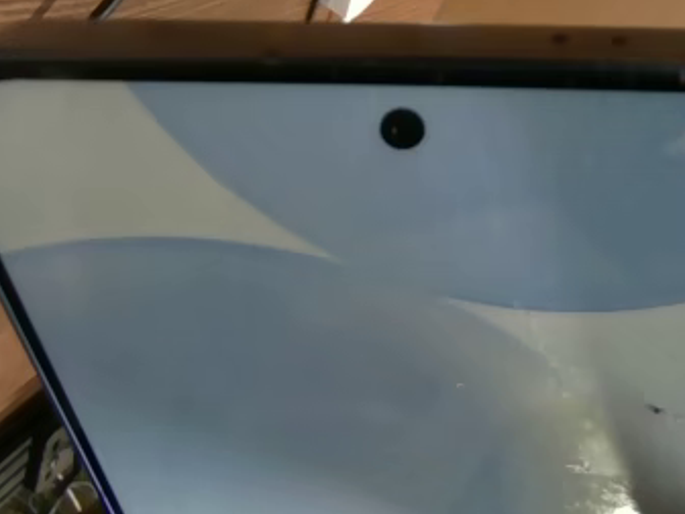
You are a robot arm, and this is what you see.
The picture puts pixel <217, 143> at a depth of 5.5 cm.
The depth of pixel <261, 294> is 6.2 cm.
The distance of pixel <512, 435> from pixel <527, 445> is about 0.2 cm.
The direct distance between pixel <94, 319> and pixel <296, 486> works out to 3.0 cm.
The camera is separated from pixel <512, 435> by 6.9 cm.
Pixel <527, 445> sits 6.9 cm from the camera.
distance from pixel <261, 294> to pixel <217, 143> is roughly 1.5 cm
